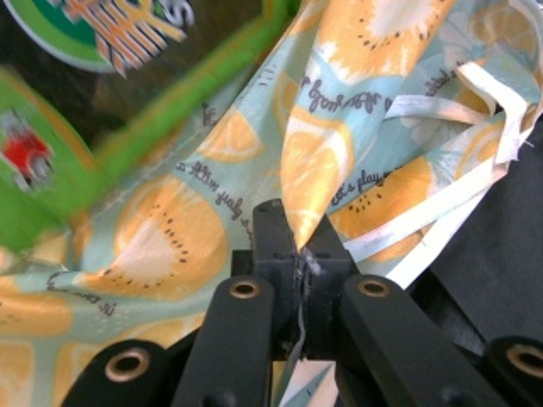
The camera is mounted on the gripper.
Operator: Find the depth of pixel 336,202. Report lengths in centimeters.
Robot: About 13.5 cm.
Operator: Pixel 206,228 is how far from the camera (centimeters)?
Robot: About 12.9 cm.
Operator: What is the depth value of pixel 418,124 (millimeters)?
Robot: About 140 mm.
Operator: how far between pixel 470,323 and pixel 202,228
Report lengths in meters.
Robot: About 0.133 m.
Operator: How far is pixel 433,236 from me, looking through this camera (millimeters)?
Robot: About 126 mm.
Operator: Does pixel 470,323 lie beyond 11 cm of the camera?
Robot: Yes.
